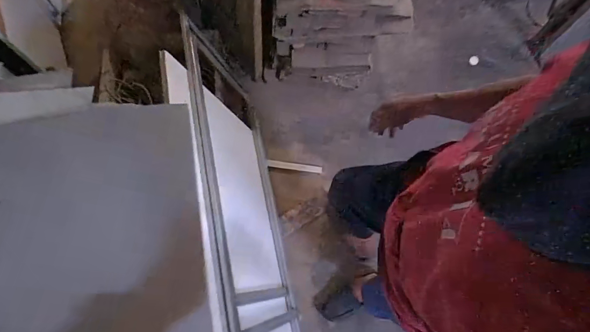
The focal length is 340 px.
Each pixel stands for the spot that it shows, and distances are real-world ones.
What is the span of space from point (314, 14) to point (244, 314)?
3.650ft

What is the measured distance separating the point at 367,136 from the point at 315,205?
418 mm

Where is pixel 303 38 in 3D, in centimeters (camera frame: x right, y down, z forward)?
(3.6, -51.7, 139.9)

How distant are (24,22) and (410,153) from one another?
72.30 inches

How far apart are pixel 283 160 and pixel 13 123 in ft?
3.146

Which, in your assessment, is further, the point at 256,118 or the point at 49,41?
the point at 49,41

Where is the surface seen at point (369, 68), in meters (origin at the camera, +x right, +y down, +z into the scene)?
(0.329, -0.431, 1.519)

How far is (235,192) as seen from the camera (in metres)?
1.441

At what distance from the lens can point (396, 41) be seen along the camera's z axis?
1471mm

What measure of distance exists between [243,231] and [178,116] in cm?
67.2

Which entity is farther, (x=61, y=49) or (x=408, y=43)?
(x=61, y=49)

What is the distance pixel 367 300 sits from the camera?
53.41 inches

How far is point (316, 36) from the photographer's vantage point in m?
1.397

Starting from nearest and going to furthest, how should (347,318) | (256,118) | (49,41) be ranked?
(347,318) < (256,118) < (49,41)

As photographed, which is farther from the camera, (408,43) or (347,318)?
(408,43)

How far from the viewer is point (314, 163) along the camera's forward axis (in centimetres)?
153.2

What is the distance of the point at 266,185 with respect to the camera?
58.53 inches

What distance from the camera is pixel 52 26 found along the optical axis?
1.633m

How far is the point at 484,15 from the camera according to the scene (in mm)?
1353

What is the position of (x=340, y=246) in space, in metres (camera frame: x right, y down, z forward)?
(0.193, 0.337, 1.445)

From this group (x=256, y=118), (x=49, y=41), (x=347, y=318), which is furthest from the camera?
(x=49, y=41)

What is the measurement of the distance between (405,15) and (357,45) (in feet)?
0.703

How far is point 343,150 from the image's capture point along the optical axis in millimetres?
1568
